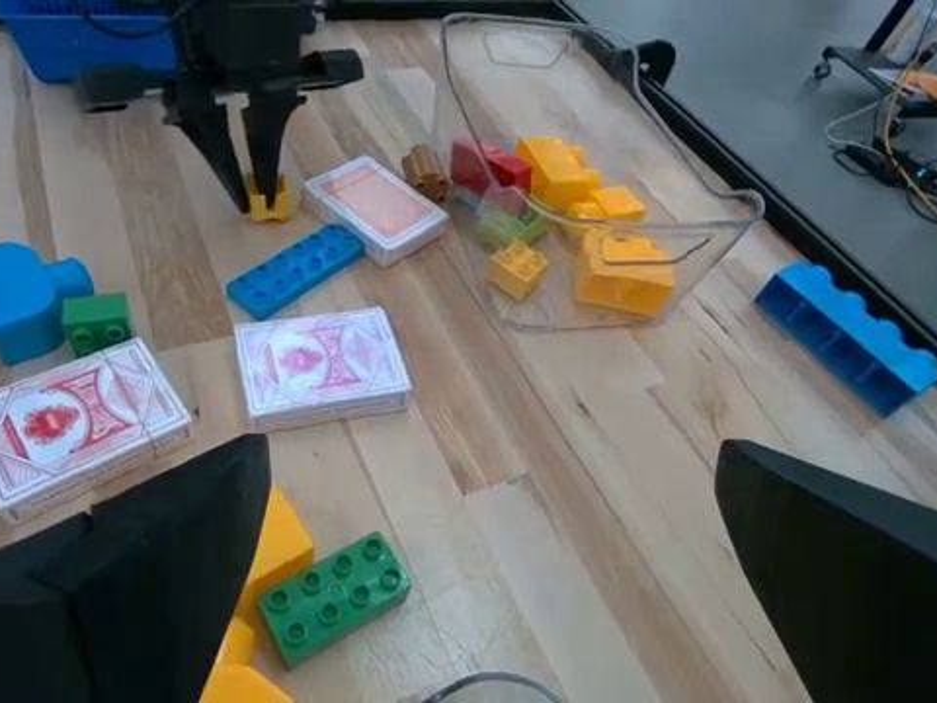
Q1. How far does the blue brick at pixel (887, 370) lie from the point of view of this shot in inches? Number only.
A1. 17.5

Q2. Teleop here, how wide is the blue brick at pixel (887, 370) so I can set the jaws in inches? Number only.
A2. 1.9

